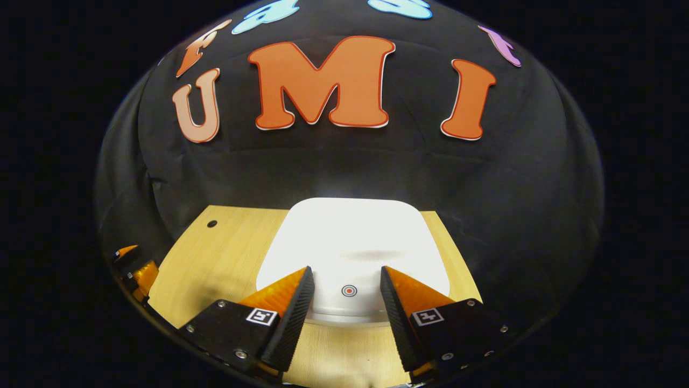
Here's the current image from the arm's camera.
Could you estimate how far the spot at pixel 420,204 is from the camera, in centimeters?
approximately 62.5 cm
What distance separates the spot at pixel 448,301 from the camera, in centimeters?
approximately 7.7 cm
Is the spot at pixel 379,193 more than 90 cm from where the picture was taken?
no
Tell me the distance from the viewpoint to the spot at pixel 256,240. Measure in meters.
approximately 0.556 m
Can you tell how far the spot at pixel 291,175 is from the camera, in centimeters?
approximately 53.3 cm
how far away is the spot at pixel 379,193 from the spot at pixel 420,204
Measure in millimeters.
approximately 186 mm
